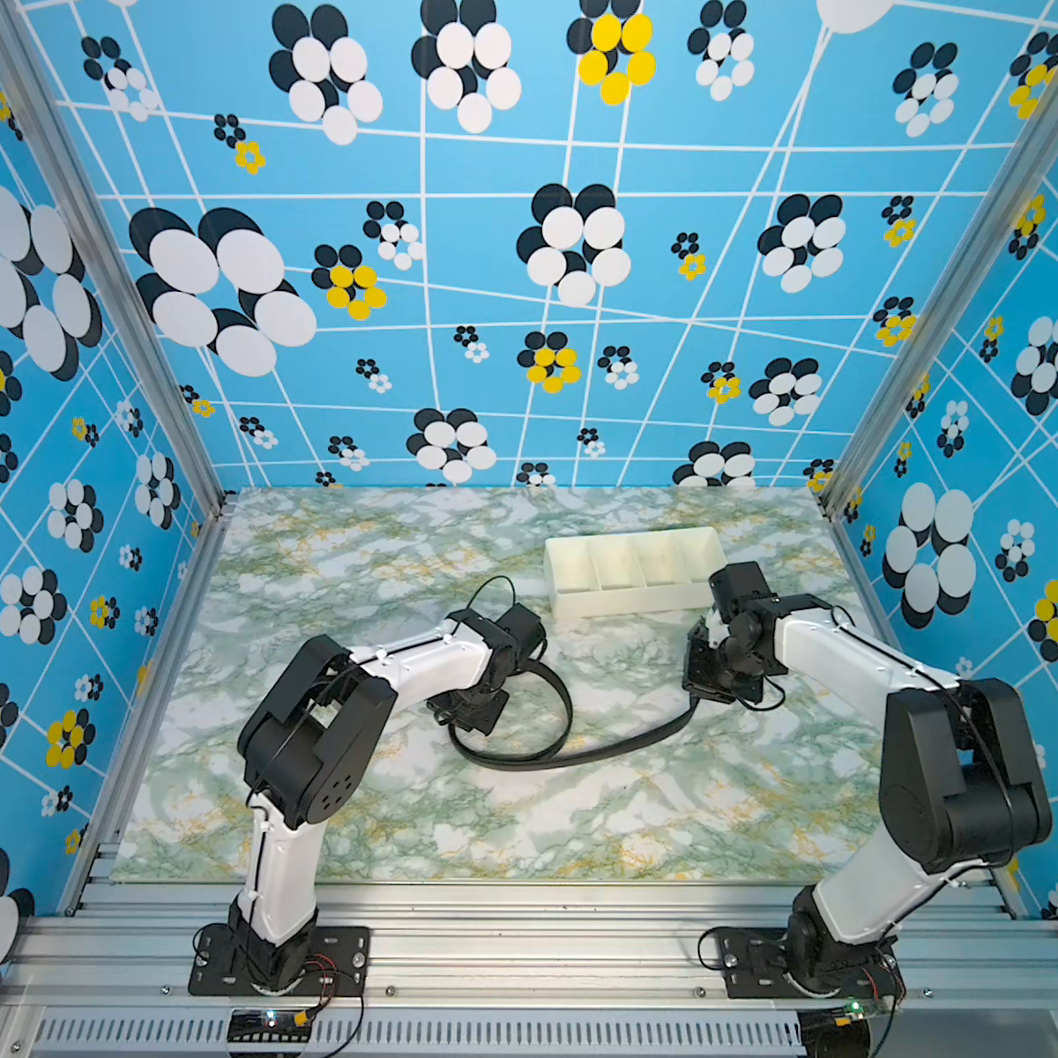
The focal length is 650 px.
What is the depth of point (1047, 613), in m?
0.798
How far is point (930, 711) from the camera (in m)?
0.478
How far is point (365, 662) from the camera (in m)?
0.556
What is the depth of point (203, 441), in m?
1.170
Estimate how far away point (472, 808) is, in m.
0.870
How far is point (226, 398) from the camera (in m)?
1.097
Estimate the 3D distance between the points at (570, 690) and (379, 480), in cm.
56.7
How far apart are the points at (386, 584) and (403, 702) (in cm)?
53.1
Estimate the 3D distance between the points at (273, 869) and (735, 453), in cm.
101.3
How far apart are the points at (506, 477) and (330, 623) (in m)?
0.435
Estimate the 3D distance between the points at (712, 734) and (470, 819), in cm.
36.7
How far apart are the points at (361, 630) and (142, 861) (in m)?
0.421
